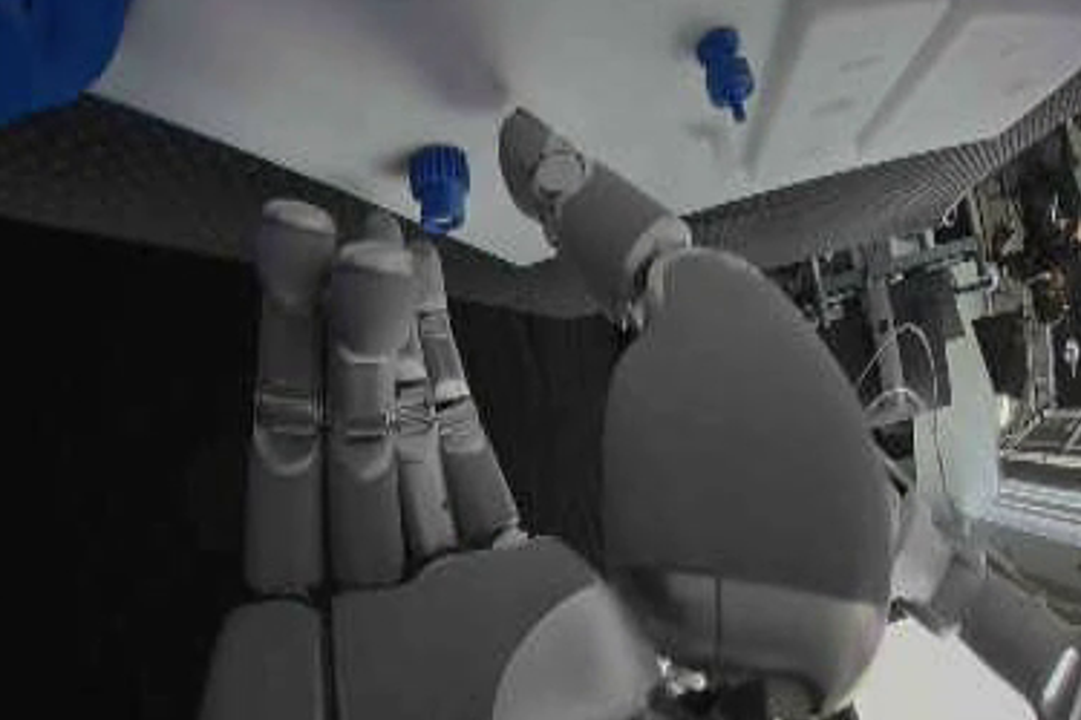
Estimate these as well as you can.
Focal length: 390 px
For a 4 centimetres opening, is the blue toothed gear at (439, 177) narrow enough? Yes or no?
Yes.
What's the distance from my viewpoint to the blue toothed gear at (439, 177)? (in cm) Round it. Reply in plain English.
The blue toothed gear at (439, 177) is at a depth of 12 centimetres.
